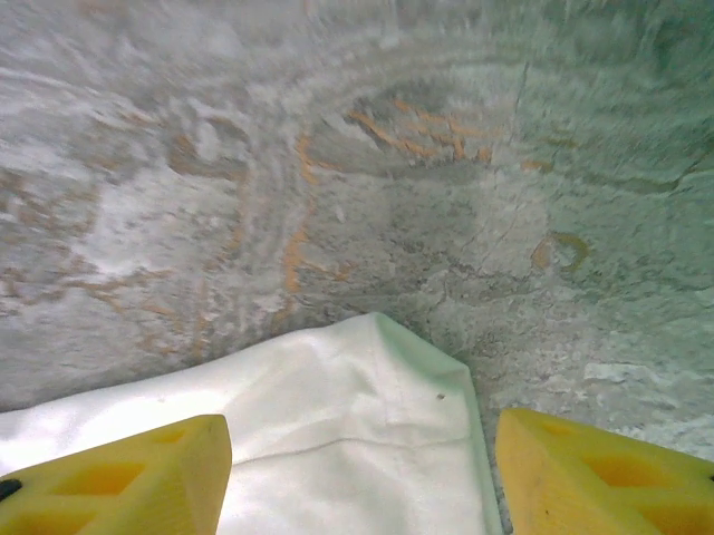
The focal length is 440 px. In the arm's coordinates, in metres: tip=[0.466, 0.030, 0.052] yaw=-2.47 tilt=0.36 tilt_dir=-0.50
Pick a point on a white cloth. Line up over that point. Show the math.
White cloth: pixel (353, 417)
Going straight down, the gripper lands at: (380, 374)
Error right in the image ≈ -0.009 m
Error up in the image ≈ -0.015 m
Image right, in the arm's axes = (cos(yaw), sin(yaw)) = (cos(-2.47), sin(-2.47)) = (-0.783, -0.622)
Image up, in the arm's axes = (-sin(yaw), cos(yaw)) = (0.622, -0.783)
Move = error right * image right + error up * image up = -0.009 * (-0.783, -0.622) + (-0.015) * (0.622, -0.783) = (-0.002, 0.017) m
New position = tip + move = (0.466, 0.030) + (-0.002, 0.017) = (0.464, 0.047) m
Distance to move = sqrt((-0.002)^2 + 0.017^2) = 0.017 m
Lined up to begin with (within 0.02 m)? 0.017 < 0.02, so yes
